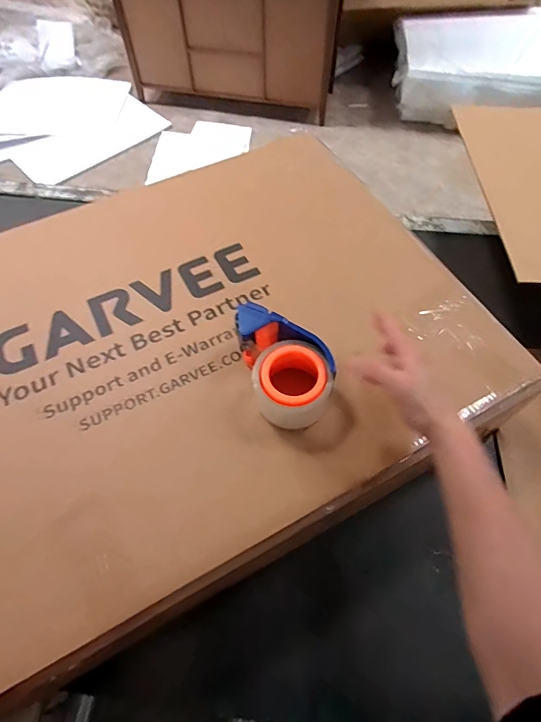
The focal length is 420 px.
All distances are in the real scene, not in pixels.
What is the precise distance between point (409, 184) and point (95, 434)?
2.133 metres

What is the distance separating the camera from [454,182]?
84.50 inches

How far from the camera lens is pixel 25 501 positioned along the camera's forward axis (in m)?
0.460

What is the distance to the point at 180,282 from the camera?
0.604 meters

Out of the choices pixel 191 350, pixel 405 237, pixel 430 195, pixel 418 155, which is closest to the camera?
pixel 191 350

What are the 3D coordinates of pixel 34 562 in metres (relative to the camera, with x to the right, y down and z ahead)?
(-0.244, 0.209, 0.429)

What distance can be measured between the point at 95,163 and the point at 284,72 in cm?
115.4

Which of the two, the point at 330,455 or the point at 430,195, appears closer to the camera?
the point at 330,455

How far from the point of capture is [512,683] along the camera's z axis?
0.950 ft

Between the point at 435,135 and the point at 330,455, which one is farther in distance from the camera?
the point at 435,135

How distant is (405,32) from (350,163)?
2.665 feet

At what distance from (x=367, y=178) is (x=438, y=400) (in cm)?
207.8

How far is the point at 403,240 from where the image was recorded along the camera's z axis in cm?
64.4

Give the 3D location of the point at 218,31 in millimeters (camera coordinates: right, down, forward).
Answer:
(-267, -1690, 2153)

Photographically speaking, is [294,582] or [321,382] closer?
[321,382]

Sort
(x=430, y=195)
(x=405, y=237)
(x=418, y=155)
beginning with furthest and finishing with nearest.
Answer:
(x=418, y=155) → (x=430, y=195) → (x=405, y=237)

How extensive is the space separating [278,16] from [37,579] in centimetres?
253.9

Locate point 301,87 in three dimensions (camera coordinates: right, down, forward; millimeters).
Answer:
(169, -1511, 2311)

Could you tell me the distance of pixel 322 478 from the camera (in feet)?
1.499

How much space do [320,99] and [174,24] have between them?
0.842m

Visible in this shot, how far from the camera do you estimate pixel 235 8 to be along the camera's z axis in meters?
2.057

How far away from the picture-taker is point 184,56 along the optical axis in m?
2.266

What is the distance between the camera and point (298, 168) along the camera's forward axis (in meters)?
0.714
